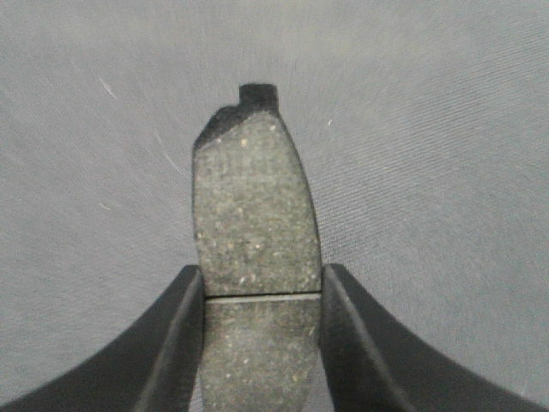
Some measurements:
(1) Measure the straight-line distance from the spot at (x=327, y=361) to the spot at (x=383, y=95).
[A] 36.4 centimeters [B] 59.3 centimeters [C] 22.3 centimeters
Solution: C
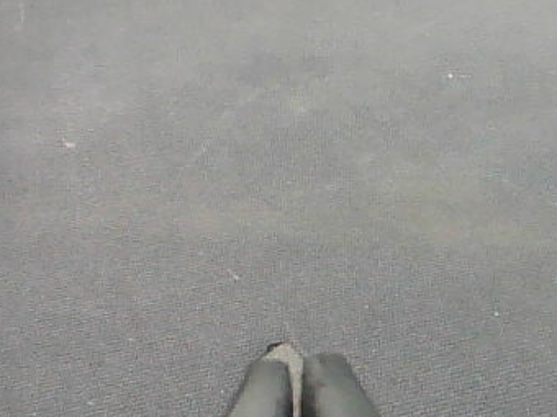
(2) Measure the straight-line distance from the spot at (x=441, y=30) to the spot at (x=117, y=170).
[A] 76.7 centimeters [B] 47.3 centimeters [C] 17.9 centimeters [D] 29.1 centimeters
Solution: D
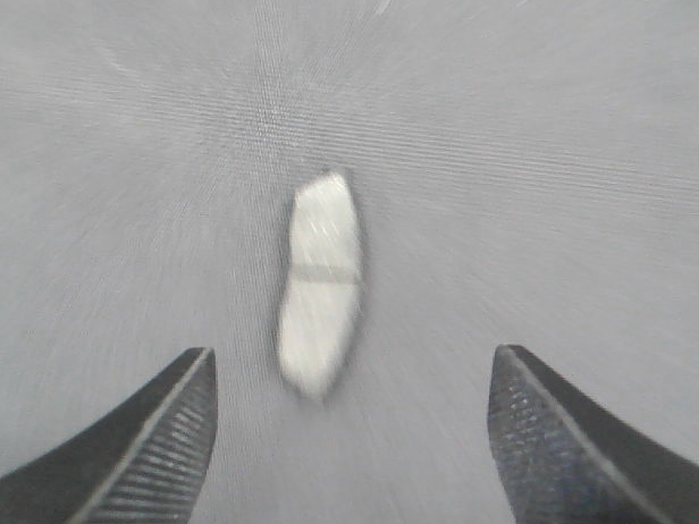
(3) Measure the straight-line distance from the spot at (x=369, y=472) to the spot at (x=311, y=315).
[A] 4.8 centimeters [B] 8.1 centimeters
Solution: B
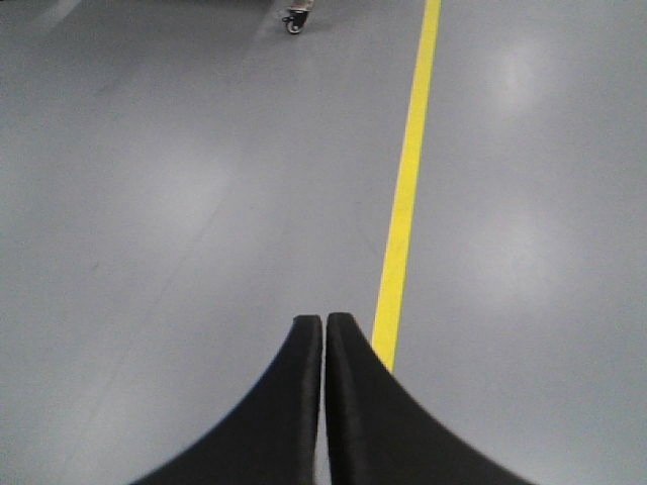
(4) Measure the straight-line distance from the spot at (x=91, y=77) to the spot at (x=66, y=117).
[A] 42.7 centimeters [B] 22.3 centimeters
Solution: B
